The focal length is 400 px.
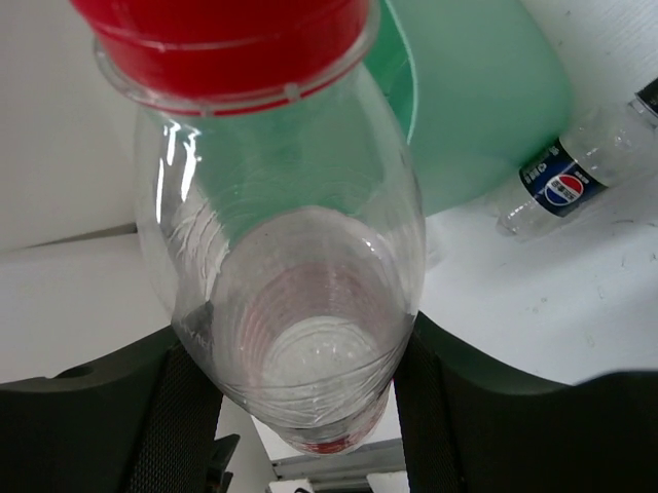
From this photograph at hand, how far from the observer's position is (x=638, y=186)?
324 mm

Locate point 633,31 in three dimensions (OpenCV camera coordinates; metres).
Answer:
(0.233, -0.170, 0.306)

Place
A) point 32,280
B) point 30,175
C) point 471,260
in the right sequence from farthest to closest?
1. point 32,280
2. point 30,175
3. point 471,260

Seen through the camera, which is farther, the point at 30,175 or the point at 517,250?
the point at 30,175

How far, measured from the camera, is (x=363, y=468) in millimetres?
687

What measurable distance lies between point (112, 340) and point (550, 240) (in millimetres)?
948

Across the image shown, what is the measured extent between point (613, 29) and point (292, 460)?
2.962 ft

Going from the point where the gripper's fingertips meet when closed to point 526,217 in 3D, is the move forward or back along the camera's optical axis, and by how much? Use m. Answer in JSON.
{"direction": "forward", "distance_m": 0.197}

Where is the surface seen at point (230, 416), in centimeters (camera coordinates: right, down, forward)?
(-25.0, 41.5, 101.5)

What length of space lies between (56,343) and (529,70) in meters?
1.018

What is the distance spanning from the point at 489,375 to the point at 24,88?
29.83 inches

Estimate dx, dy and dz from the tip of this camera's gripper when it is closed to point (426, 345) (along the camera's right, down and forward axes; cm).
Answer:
(2.9, 0.5, -5.6)

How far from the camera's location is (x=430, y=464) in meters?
0.082

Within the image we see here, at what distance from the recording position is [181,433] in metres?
0.091

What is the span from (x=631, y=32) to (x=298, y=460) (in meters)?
0.876

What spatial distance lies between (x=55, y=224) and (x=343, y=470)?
0.827m

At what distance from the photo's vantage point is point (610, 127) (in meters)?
0.309

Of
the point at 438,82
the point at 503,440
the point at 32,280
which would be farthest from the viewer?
the point at 32,280

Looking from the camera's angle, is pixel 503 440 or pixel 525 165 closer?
pixel 503 440

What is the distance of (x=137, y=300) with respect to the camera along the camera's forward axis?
40.11 inches

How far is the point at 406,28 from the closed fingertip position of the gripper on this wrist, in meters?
0.116

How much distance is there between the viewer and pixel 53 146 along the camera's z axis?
716mm

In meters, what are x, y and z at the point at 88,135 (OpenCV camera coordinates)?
(-0.441, -0.216, 0.732)

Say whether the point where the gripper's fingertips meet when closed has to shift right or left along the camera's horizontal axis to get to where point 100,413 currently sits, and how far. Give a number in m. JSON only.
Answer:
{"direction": "left", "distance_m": 0.028}

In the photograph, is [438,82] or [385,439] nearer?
[438,82]

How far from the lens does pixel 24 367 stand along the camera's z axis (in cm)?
83.8

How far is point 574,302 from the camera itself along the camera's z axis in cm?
38.0
